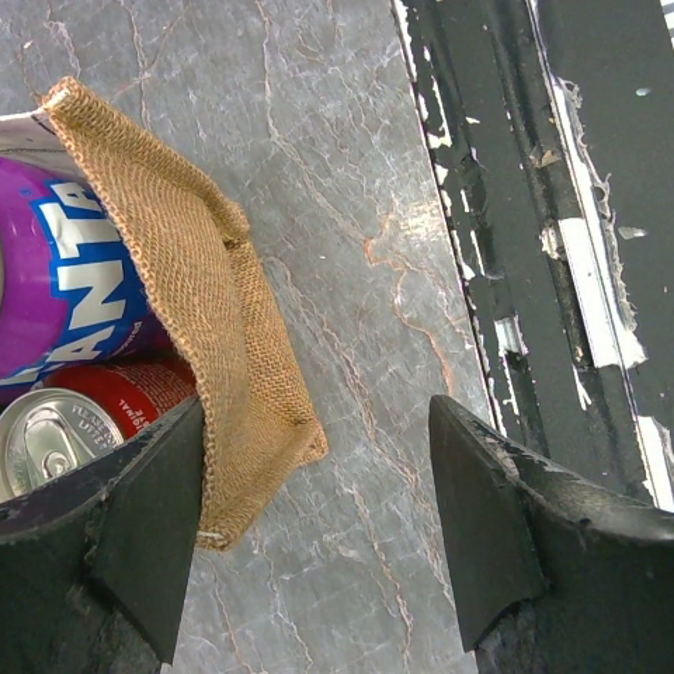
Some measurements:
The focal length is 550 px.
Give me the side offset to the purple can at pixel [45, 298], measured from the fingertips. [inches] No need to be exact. left: 3 inches
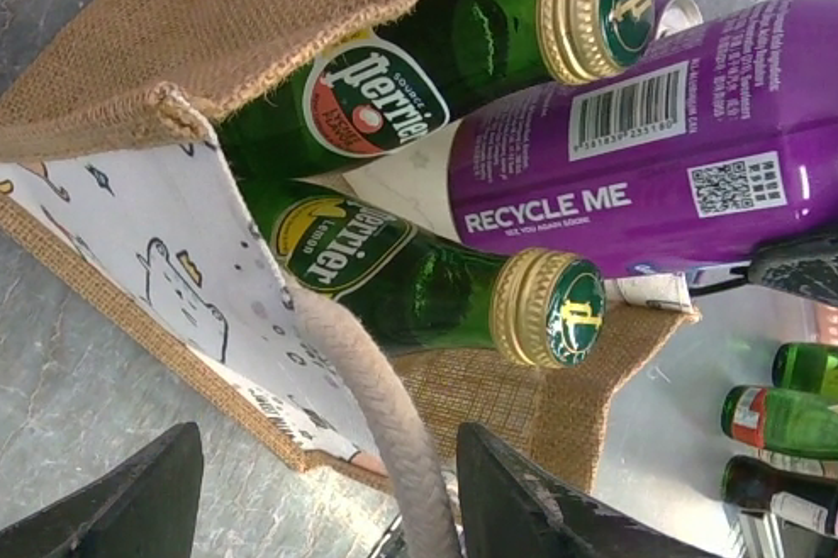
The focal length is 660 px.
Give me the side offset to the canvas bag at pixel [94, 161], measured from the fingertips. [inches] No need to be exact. left: 2 inches
